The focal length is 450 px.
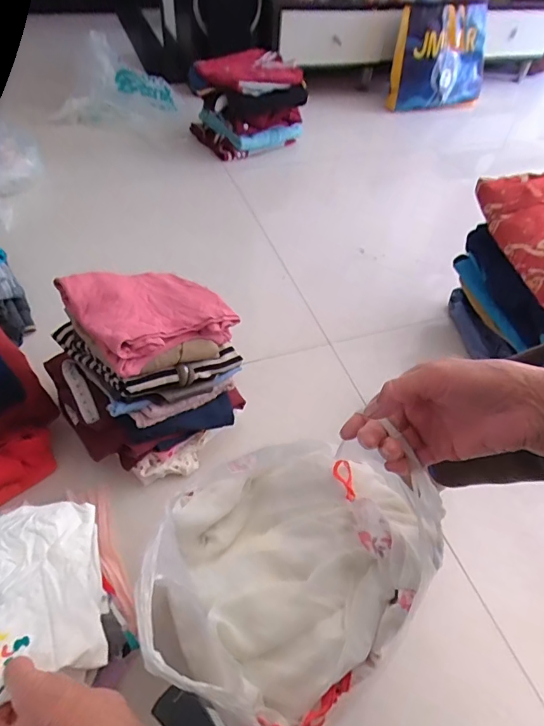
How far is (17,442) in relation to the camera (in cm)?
66.9

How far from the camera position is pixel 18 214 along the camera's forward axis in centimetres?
179.1

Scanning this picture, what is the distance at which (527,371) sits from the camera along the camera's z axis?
29.2 cm

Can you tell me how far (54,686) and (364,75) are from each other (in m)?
2.77

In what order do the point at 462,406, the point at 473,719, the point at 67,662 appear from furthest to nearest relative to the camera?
the point at 473,719, the point at 67,662, the point at 462,406

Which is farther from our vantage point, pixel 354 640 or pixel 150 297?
pixel 150 297

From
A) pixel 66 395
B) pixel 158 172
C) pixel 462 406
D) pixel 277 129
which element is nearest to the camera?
pixel 462 406

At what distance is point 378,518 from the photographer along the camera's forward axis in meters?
0.44

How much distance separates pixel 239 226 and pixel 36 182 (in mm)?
929

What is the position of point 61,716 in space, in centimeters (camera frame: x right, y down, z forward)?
(-15.2, 25.4, 32.1)

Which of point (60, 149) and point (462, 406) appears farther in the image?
point (60, 149)

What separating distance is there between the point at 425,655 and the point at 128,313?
61.4 centimetres

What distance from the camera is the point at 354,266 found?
1.21 metres

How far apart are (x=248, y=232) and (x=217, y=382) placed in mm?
768

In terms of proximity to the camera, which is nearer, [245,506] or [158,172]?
[245,506]

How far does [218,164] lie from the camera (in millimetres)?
1592

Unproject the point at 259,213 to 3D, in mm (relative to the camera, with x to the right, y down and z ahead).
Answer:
(-38, -456, 1364)

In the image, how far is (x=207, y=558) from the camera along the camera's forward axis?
18.58 inches

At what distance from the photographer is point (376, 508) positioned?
450 mm

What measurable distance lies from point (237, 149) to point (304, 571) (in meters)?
1.45

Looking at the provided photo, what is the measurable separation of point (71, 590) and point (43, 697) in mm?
126

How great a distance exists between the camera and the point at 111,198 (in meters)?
1.82

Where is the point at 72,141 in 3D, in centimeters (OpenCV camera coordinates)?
(-75.2, -83.6, 168.5)
